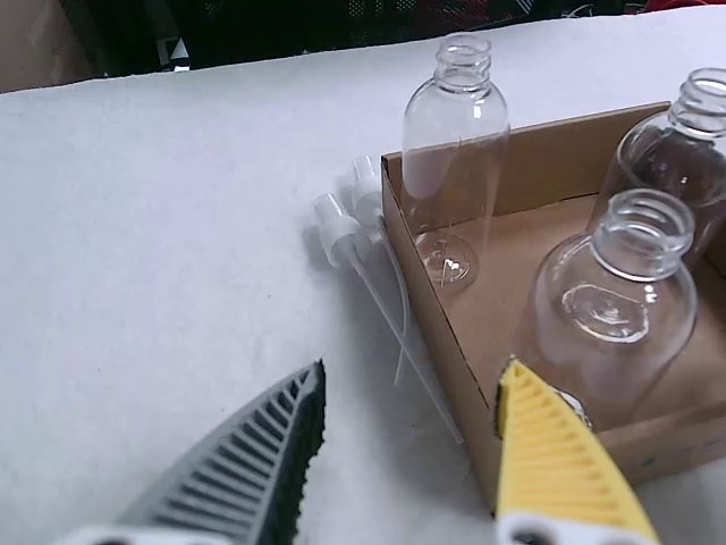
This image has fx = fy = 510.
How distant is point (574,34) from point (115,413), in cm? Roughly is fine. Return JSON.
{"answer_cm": 39}
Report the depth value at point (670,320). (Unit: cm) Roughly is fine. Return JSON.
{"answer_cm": 13}
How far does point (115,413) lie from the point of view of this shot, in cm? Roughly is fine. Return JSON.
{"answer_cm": 21}
